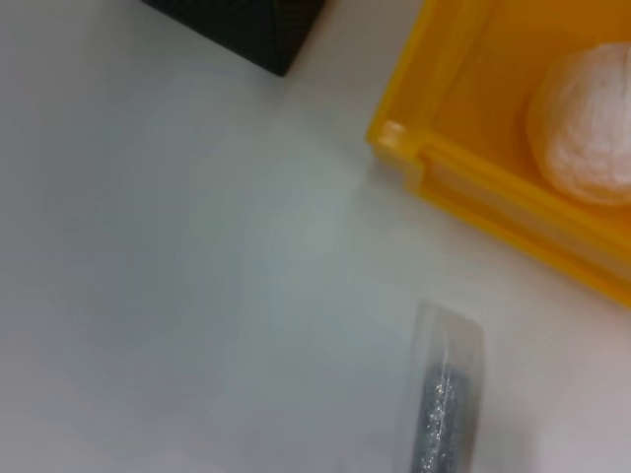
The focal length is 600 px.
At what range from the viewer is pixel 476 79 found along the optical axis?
8.15 inches

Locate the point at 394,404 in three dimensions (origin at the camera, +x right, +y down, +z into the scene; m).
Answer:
(0.024, 0.056, 0.200)

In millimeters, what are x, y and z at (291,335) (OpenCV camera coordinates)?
(-10, 33, 203)

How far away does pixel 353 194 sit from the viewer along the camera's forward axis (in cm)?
20.8

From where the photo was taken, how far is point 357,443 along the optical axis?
7.83 inches

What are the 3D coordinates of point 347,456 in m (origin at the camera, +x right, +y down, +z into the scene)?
(0.008, 0.072, 0.198)

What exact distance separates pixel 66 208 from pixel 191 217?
0.142 feet

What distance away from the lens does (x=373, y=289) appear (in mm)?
205

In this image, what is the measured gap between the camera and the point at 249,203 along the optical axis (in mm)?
208

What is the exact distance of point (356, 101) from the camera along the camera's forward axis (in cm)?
21.2

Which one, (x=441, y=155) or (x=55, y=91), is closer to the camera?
(x=441, y=155)

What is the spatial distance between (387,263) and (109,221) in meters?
0.097

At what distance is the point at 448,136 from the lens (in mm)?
207

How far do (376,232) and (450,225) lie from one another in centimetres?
2.6

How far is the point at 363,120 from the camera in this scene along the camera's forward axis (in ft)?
0.694

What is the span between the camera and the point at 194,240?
207 mm

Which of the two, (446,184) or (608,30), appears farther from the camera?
(608,30)

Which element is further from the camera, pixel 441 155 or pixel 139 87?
pixel 139 87

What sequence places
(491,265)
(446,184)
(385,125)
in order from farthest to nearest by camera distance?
(491,265) > (446,184) > (385,125)

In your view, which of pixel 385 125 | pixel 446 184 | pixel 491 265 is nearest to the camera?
pixel 385 125

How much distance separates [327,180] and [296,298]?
42mm

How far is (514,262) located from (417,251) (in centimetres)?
3.3

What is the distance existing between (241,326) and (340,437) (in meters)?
0.049
